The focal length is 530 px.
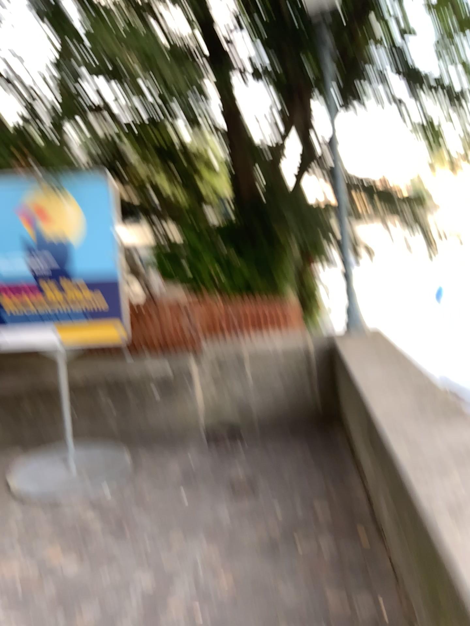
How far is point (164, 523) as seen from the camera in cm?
314

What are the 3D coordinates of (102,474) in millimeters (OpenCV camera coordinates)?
(-1000, 1228, 3945)

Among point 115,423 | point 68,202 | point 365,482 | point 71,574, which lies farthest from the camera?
point 115,423

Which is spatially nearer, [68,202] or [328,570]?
[328,570]

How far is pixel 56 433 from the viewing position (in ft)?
15.0

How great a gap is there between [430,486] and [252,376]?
287 centimetres

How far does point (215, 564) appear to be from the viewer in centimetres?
266

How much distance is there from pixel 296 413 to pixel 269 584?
7.19 ft

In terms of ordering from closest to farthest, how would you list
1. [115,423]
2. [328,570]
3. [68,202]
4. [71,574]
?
[328,570] < [71,574] < [68,202] < [115,423]

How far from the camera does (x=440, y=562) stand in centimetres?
143

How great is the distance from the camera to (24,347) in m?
4.00

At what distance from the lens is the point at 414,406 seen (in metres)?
2.45

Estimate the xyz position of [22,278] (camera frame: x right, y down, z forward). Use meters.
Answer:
(-1.63, -0.25, 4.00)

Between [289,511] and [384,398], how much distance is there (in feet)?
3.23

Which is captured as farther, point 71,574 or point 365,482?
point 365,482

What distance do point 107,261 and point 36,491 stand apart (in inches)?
68.4

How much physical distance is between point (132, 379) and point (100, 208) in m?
1.53

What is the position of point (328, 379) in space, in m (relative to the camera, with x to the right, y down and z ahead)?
(0.78, 0.58, 4.46)

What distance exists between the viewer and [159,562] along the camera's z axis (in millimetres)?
2750

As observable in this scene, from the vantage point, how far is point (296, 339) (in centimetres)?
453

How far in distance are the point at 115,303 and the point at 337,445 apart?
6.64ft

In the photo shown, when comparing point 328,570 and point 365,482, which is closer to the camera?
point 328,570

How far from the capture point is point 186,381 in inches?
181
